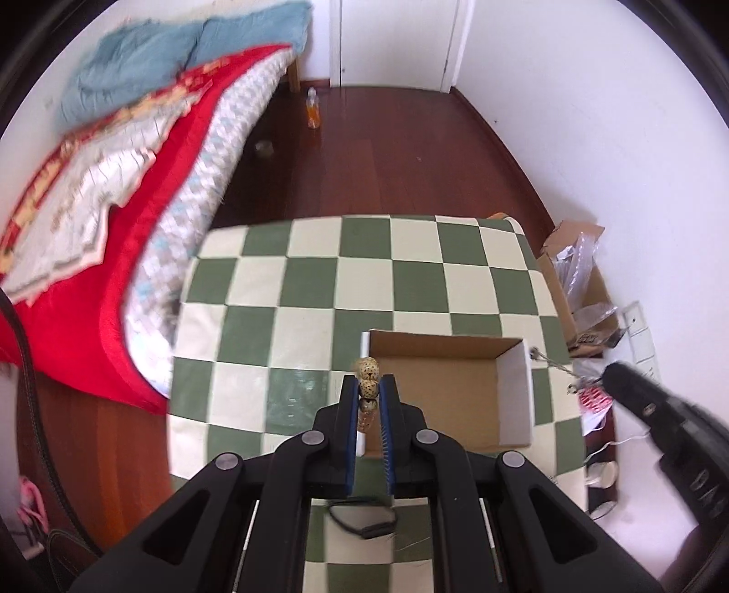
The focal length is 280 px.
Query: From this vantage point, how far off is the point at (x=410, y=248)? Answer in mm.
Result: Roughly 395 millimetres.
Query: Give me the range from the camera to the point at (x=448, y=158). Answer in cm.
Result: Roughly 120.5 centimetres.
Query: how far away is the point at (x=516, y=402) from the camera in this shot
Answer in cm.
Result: Roughly 26.5 centimetres.
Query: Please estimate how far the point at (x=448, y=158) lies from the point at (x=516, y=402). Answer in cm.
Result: Roughly 129.4 centimetres.
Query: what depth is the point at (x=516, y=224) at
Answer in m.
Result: Roughly 0.440 metres.
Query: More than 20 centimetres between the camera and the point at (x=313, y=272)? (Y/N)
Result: Y.
